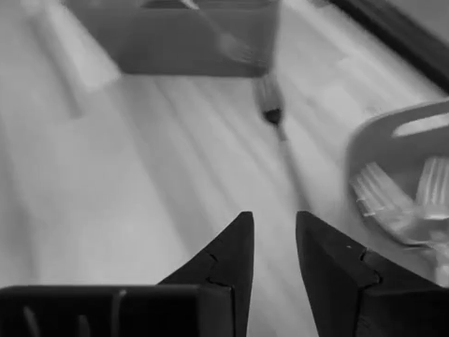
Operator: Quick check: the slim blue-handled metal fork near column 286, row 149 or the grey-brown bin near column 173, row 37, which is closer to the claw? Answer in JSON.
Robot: {"answer": "slim blue-handled metal fork"}
